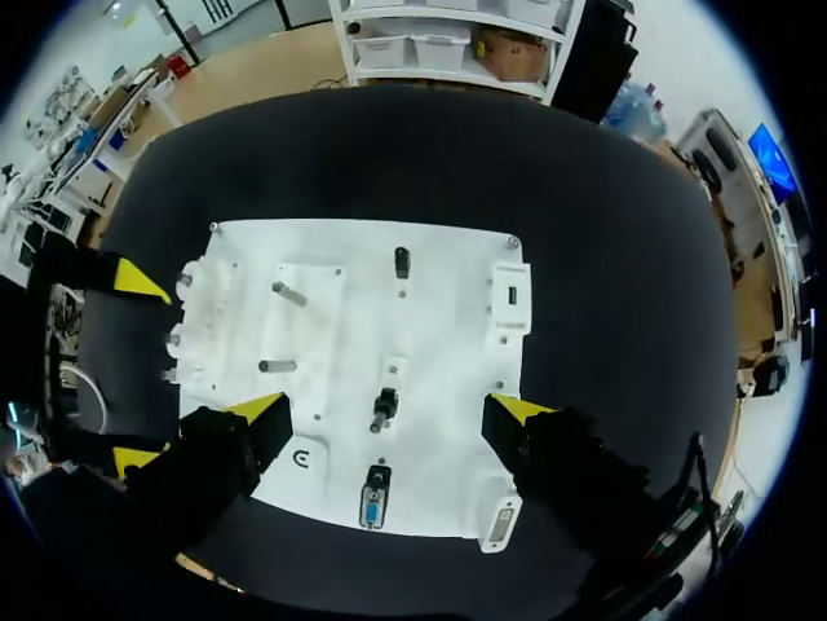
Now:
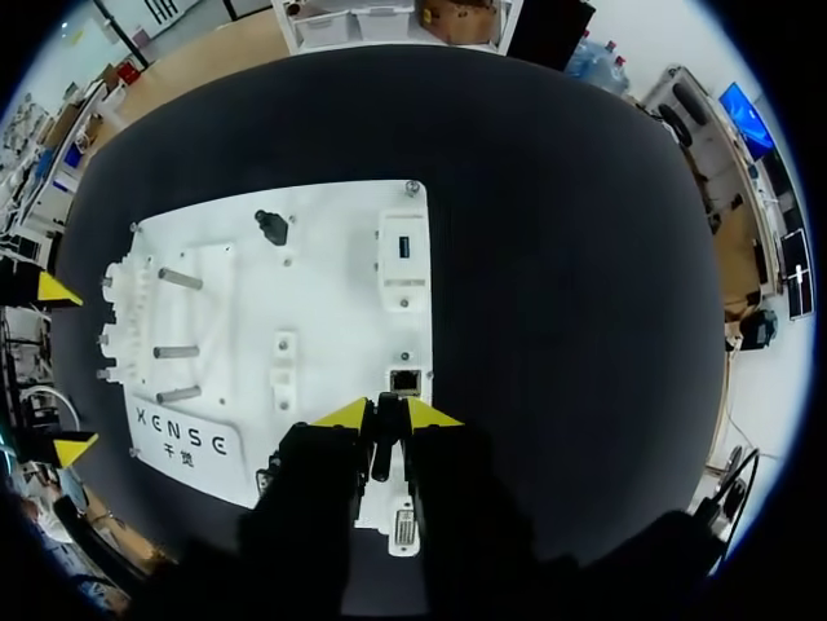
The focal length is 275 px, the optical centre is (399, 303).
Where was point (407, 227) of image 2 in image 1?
[515, 278]
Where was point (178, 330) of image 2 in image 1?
[273, 343]
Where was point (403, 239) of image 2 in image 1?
[512, 289]
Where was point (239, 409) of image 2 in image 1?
[333, 425]
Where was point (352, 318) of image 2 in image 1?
[459, 350]
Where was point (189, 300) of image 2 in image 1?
[288, 315]
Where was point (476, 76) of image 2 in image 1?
[552, 135]
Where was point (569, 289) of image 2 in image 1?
[620, 336]
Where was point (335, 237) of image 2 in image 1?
[446, 277]
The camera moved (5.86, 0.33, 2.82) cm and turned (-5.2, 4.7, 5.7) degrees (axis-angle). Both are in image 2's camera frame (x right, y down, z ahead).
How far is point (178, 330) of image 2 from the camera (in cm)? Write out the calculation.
Same point in image 1: (273, 343)
Lens distortion: too large to triangulate
Depth by eye ≈ 16.4 cm
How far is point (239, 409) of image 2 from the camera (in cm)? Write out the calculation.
Same point in image 1: (333, 425)
Lens distortion: too large to triangulate
Depth by eye ≈ 16.0 cm
